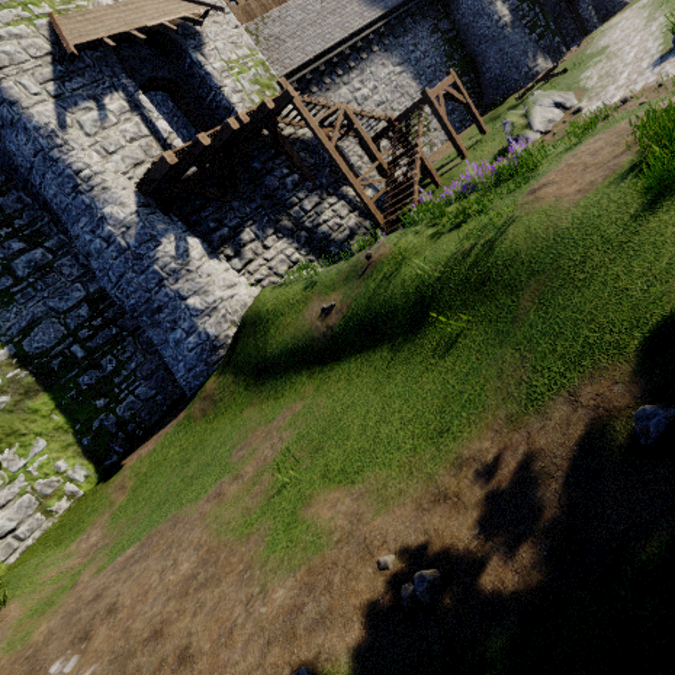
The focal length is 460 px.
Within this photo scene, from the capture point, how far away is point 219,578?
6.61m

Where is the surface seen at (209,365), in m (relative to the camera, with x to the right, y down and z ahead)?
(-3.81, 0.83, 14.34)

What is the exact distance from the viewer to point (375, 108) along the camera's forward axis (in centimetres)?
2474

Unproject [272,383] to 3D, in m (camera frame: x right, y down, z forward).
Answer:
(-1.63, 1.18, 12.02)

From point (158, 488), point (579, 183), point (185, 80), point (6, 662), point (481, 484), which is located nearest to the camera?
point (481, 484)

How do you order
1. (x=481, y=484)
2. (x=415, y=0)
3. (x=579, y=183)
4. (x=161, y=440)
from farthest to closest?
1. (x=415, y=0)
2. (x=161, y=440)
3. (x=579, y=183)
4. (x=481, y=484)

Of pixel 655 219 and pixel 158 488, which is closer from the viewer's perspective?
pixel 655 219

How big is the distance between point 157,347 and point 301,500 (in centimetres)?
1009

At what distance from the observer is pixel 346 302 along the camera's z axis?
10.8 m

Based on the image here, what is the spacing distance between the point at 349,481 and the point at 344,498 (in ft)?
1.12

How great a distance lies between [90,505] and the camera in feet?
44.0

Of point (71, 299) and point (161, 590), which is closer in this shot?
point (161, 590)

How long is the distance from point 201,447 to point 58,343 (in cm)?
610

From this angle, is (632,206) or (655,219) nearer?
(655,219)

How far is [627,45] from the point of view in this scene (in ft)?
59.5

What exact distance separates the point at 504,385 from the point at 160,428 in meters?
12.1

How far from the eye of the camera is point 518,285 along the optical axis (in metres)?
6.58

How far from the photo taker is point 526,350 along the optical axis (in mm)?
5516

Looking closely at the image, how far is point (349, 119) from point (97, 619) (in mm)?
17446

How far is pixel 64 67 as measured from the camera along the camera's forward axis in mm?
13691

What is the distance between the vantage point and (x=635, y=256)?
4.72 meters

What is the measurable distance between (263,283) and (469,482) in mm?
12461

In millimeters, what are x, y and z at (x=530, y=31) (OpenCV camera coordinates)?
(11733, -18548, 27131)
